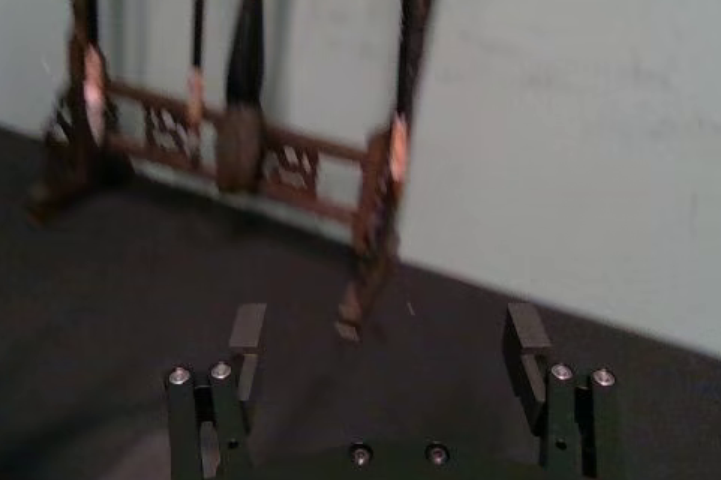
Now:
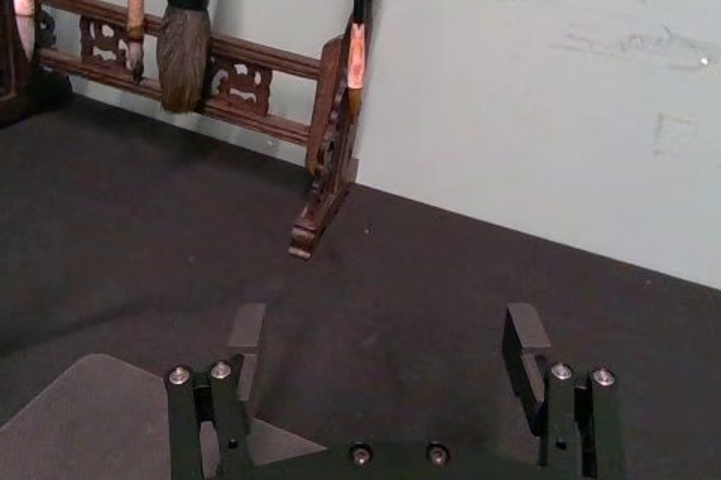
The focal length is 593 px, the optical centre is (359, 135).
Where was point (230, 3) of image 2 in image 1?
[280, 92]
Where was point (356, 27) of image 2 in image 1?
[397, 116]
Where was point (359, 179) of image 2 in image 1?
[403, 259]
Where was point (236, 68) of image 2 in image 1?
[286, 155]
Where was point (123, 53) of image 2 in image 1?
[183, 140]
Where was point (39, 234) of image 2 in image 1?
[106, 313]
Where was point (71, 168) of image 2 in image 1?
[133, 248]
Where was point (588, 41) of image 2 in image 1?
[619, 126]
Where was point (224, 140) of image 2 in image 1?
[273, 219]
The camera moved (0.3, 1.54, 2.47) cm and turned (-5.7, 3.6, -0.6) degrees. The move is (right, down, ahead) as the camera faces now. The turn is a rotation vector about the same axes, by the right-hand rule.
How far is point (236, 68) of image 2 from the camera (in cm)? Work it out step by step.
Same point in image 1: (286, 155)
Lens distortion: small
Without the rotation = (286, 155) rotated by (5.7, -3.6, 0.6) degrees = (248, 95)
Disparity in y = 95 - 68 = 27 px
Pixels from centre = 95 - 135 = -40 px
Depth = (focal length × move down - pixels from centre × move ahead) / disparity = (593 × 1.54 - (-40) × 2.47) / 27 = (913.22 - (-98.8)) / 27 = 1012.02 / 27 = 37.5 cm
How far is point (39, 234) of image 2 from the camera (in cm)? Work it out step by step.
Same point in image 1: (106, 313)
Lens distortion: small
Without the rotation = (106, 313) rotated by (5.7, -3.6, 0.6) degrees = (66, 252)
Disparity in x = 66 - 39 = 27 px
Pixels from centre = 66 - 359 = -293 px
Depth = (focal length × move right - pixels from centre × move ahead) / disparity = (593 × 0.3 - (-293) × 2.47) / 27 = (177.9 - (-723.71)) / 27 = 901.61 / 27 = 33.4 cm
